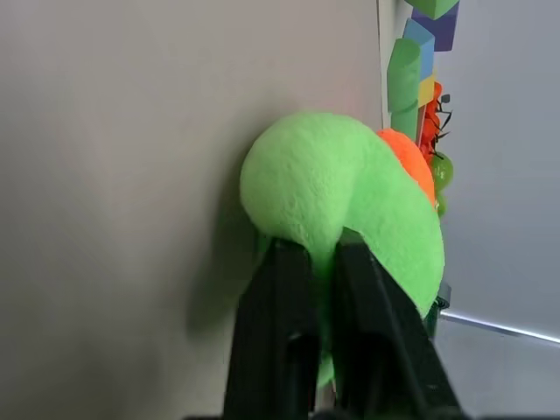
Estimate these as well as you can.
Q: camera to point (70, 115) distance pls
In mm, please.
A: ~59 mm
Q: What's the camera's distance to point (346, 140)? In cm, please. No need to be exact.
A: ~9 cm
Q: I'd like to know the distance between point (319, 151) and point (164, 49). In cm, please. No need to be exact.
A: ~4 cm
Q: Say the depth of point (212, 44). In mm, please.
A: ~84 mm
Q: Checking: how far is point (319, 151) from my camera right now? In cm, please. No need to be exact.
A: ~9 cm
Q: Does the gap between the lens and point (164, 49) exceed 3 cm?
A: Yes
